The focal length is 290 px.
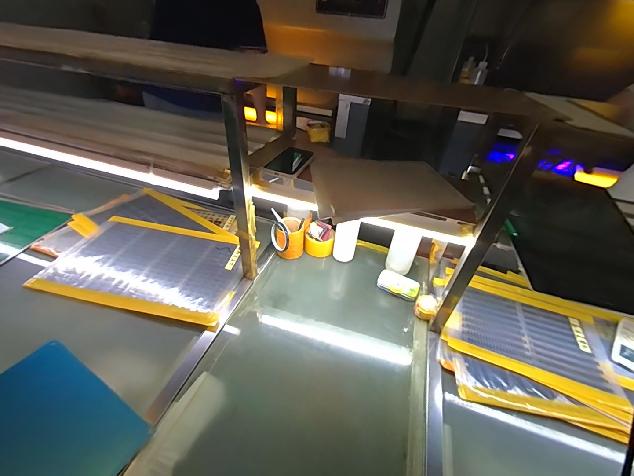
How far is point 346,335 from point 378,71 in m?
1.994

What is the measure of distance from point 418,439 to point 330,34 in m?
2.089

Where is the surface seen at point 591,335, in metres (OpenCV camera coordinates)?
(0.721, 0.257, 0.750)

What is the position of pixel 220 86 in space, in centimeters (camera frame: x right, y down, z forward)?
(-18.3, -28.5, 53.8)

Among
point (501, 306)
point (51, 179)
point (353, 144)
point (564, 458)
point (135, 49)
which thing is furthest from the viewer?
point (353, 144)

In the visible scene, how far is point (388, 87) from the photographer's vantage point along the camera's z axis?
6.992 feet

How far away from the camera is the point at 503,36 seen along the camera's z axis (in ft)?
5.271

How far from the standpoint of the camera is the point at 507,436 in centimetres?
67.8

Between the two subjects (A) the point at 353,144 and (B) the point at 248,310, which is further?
(A) the point at 353,144

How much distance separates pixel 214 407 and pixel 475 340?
2.015 feet

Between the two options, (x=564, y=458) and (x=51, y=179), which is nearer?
(x=564, y=458)

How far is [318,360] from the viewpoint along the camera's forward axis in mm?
621

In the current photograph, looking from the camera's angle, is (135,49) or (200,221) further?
(200,221)

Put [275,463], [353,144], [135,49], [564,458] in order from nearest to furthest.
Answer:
[275,463]
[564,458]
[135,49]
[353,144]

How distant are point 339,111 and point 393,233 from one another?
990 millimetres

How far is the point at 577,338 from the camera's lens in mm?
750

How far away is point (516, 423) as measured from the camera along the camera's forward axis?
668 millimetres

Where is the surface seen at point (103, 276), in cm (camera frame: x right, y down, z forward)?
(-55.6, 10.0, 74.1)

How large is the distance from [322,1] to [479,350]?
2.149m

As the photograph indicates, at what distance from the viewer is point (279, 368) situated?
0.609m

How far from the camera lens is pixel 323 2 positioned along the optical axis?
6.015 feet

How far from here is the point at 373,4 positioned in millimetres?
1756

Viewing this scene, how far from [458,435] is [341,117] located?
4.756ft
